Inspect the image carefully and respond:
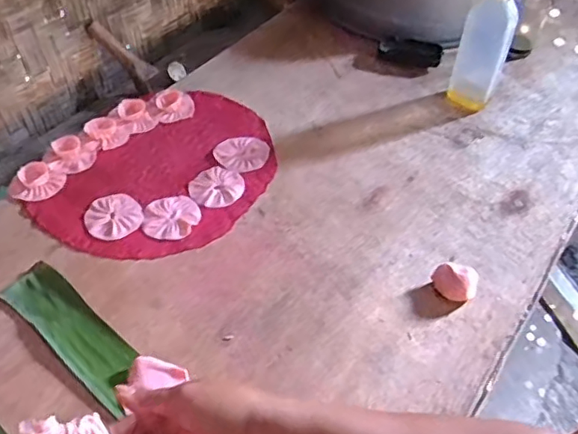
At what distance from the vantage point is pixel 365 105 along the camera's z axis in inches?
37.56

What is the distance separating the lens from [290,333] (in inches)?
25.71

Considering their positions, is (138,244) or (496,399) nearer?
(138,244)

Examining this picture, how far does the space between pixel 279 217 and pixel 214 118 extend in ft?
0.789

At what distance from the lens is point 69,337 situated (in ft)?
2.089

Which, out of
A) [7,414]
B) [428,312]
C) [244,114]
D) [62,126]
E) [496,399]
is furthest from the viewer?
[496,399]

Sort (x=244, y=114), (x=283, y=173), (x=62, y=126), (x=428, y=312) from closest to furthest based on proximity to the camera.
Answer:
(x=428, y=312), (x=283, y=173), (x=244, y=114), (x=62, y=126)

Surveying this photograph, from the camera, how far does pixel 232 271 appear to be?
0.711 m

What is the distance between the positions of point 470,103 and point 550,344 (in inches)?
41.62

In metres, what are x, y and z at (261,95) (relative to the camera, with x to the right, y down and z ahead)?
(-0.047, -0.200, 0.935)

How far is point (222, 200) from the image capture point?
0.785m

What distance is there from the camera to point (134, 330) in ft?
2.109

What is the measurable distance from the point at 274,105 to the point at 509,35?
367mm

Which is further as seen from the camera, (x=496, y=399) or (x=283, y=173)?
(x=496, y=399)

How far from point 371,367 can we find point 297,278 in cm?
14.0

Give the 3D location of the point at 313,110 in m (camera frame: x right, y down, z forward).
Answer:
(0.039, -0.174, 0.927)

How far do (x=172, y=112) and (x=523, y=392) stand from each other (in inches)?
50.81

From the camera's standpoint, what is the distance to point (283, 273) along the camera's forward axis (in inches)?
27.86

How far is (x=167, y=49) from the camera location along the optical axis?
1.163 m

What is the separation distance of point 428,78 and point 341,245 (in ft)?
1.372

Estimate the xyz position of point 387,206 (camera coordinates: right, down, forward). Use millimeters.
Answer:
(135, -14, 788)

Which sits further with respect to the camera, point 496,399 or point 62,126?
point 496,399

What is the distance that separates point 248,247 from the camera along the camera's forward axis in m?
0.740
